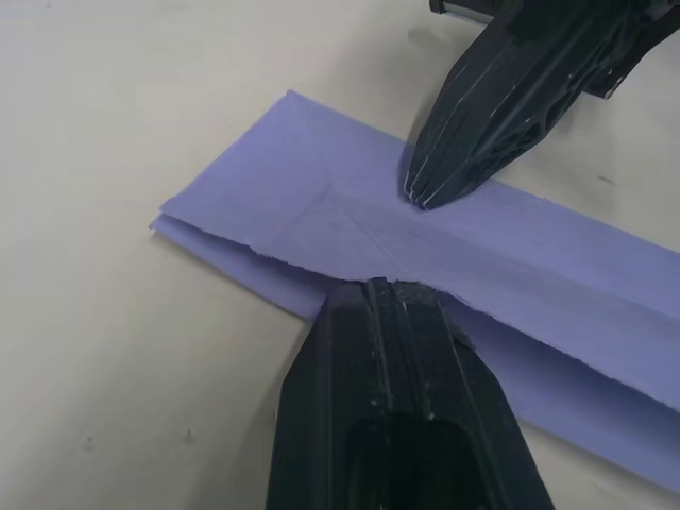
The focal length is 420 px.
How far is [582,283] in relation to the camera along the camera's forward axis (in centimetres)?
10.5

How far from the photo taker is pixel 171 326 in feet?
0.30

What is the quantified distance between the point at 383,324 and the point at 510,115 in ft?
0.23

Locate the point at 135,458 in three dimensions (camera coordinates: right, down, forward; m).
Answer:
(-0.039, 0.039, 0.078)

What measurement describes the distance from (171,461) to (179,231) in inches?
2.07

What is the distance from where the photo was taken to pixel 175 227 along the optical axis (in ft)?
0.34

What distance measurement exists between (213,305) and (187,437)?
0.03 metres

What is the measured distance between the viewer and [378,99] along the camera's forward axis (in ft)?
0.48

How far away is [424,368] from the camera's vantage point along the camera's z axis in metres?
0.06

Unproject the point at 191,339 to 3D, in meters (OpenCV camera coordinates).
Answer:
(-0.033, 0.019, 0.091)

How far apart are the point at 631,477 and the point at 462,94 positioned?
0.312ft

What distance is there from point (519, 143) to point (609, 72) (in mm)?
36

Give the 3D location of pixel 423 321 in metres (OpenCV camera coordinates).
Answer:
(0.013, 0.011, 0.068)

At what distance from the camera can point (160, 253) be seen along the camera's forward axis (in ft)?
0.33

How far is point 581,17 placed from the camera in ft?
0.34

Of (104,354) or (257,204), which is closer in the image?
(104,354)

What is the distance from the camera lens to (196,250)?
103 mm

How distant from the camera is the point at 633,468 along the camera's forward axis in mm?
80

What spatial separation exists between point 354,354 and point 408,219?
57 millimetres

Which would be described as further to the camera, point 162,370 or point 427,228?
point 427,228
